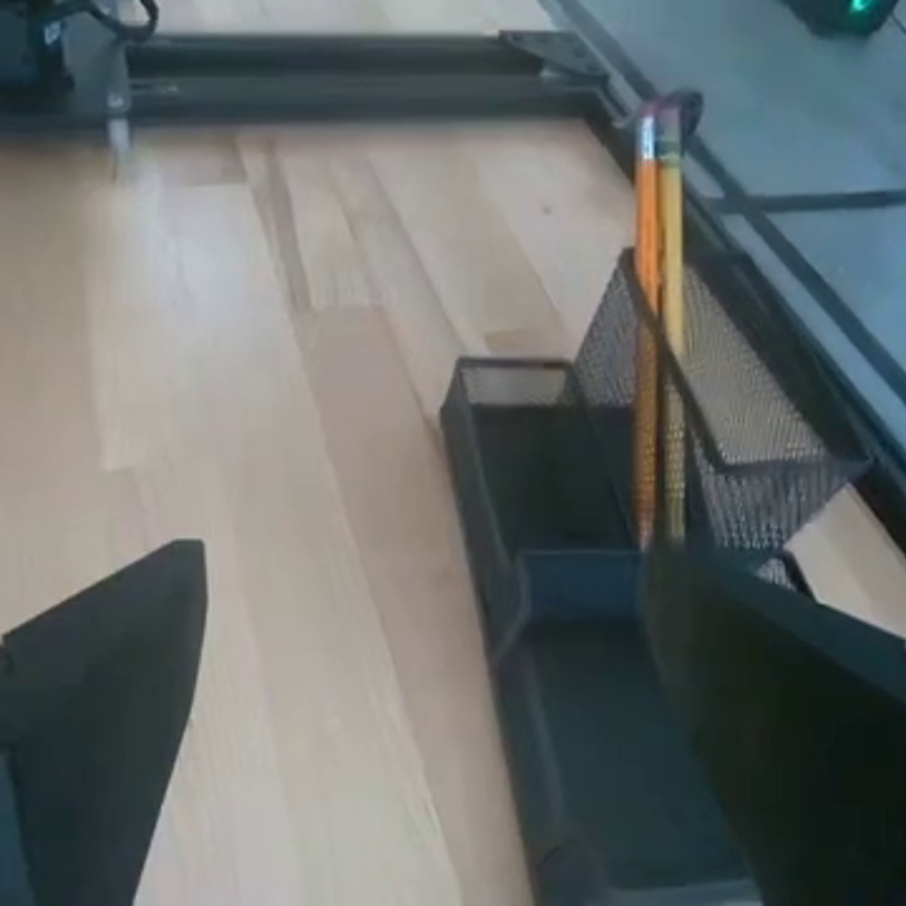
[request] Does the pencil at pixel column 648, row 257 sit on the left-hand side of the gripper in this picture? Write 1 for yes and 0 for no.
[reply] 0
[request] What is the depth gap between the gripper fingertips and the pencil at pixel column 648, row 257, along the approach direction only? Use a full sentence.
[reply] Depth-wise, along the approach, the pencil at pixel column 648, row 257 lies in front of the fingers by 20.4 cm.
